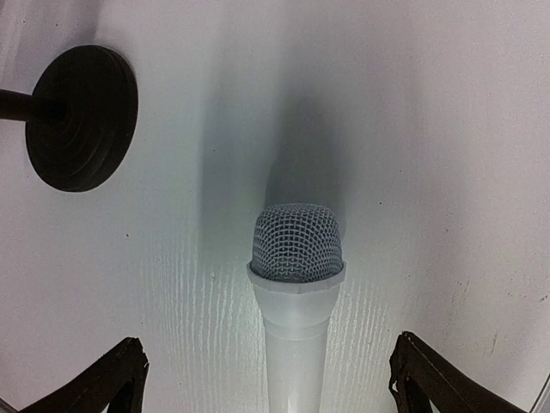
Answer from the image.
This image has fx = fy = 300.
<question>The distance from the gripper fingertips to the microphone is what? Answer in centimeters. Return JSON.</question>
<answer>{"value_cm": 4.2}</answer>
